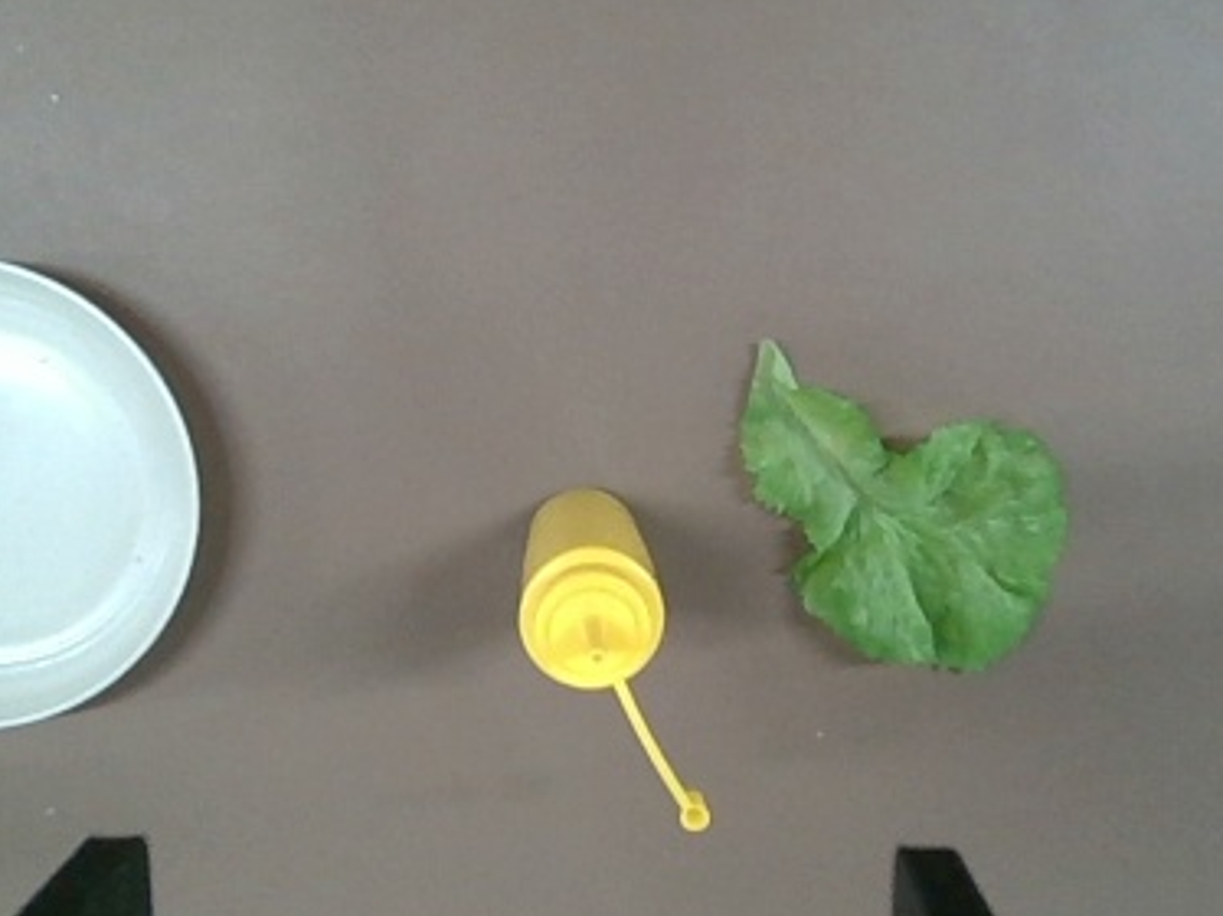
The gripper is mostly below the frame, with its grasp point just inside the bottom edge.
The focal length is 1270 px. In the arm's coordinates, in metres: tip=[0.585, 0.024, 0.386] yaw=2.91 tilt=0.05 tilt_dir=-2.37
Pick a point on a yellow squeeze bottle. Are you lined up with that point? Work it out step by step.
Yellow squeeze bottle: pixel (590, 587)
Spot straight below the gripper: (561, 483)
Error right in the image ≈ 0.010 m
Error up in the image ≈ -0.014 m
Image right, in the arm's axes = (cos(yaw), sin(yaw)) = (cos(2.91), sin(2.91)) = (-0.973, 0.230)
Image up, in the arm's axes = (-sin(yaw), cos(yaw)) = (-0.230, -0.973)
Move = error right · image right + error up · image up = 0.010 · (-0.973, 0.230) + (-0.014) · (-0.230, -0.973) = (-0.007, 0.016) m
Goal = tip + move = (0.585, 0.024) + (-0.007, 0.016) = (0.578, 0.040) m
Distance to move = √((-0.007)² + 0.016²) = 0.017 m
Lined up (within 0.02 m)? 0.017 < 0.02, so yes
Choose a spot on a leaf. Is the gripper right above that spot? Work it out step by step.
Leaf: pixel (940, 538)
Spot straight below the gripper: (561, 483)
Error right in the image ≈ 0.163 m
Error up in the image ≈ -0.026 m
Image right, in the arm's axes = (cos(yaw), sin(yaw)) = (cos(2.91), sin(2.91)) = (-0.973, 0.230)
Image up, in the arm's axes = (-sin(yaw), cos(yaw)) = (-0.230, -0.973)
Move = error right · image right + error up · image up = 0.163 · (-0.973, 0.230) + (-0.026) · (-0.230, -0.973) = (-0.153, 0.063) m
Goal = tip + move = (0.585, 0.024) + (-0.153, 0.063) = (0.432, 0.087) m
Distance to move = √((-0.153)² + 0.063²) = 0.165 m
Lined up (within 0.02 m)? 0.165 ≥ 0.02, so no
